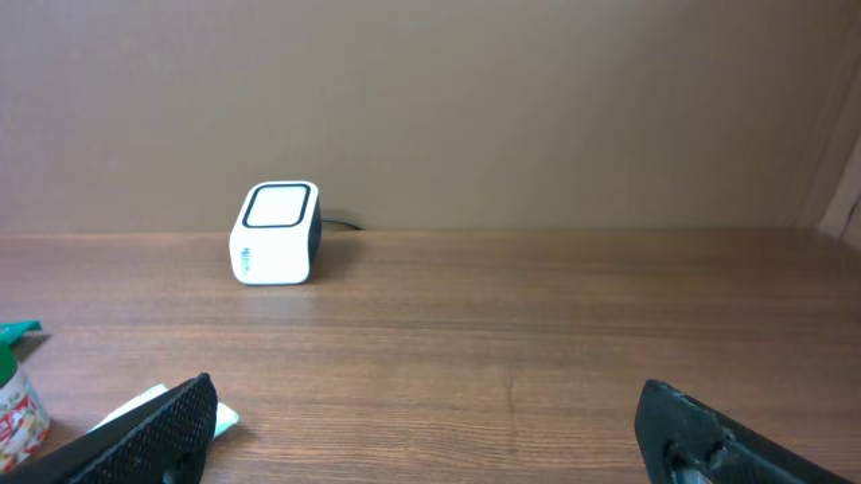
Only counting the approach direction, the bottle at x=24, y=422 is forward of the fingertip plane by 13 cm.
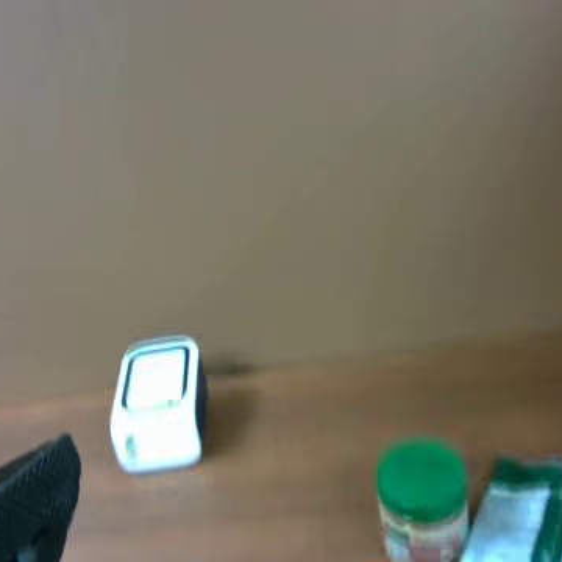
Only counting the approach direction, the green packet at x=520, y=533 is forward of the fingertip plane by 19 cm.
